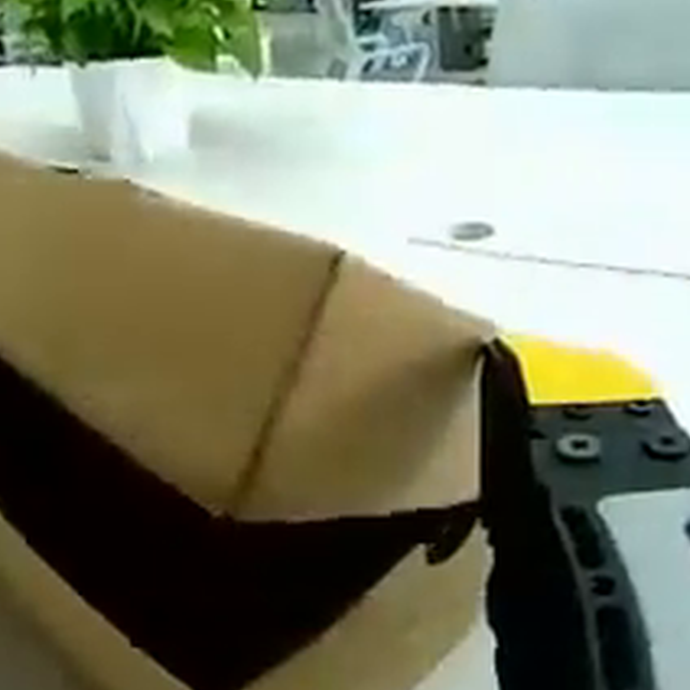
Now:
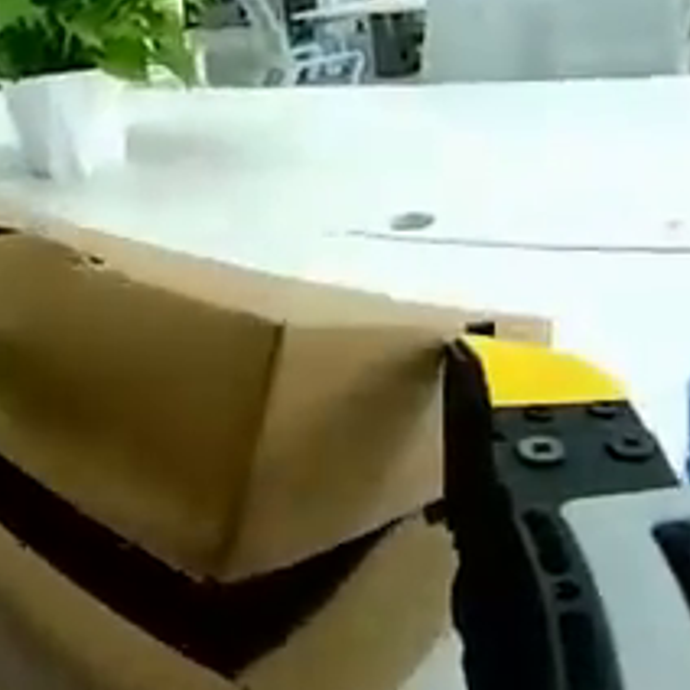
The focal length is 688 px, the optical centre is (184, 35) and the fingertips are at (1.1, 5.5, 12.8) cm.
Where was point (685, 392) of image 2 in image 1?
out of view
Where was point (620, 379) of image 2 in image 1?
[656, 380]
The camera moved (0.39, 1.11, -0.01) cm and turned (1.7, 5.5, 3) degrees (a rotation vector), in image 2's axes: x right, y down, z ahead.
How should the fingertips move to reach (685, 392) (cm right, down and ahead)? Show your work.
In image 1: out of view, so can't triangulate
Estimated depth ≈ 22.5 cm
Right of the camera ≈ 23.5 cm
Down from the camera ≈ 16.8 cm
Offset = (right, down, depth) - fingertips = (23.5, 16.8, 22.5) - (1.1, 5.5, 12.8) = (22.4, 11.3, 9.7) cm
Between the fingers? no
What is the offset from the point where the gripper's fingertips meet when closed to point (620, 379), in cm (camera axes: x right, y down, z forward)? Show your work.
In image 1: (656, 380)
Lens distortion: too large to triangulate
Estimated depth ≈ 25.4 cm
Right of the camera ≈ 21.2 cm
Down from the camera ≈ 16.8 cm
Offset = (right, down, depth) - fingertips = (21.2, 16.8, 25.4) - (1.1, 5.5, 12.8) = (20.1, 11.3, 12.6) cm
Between the fingers? no
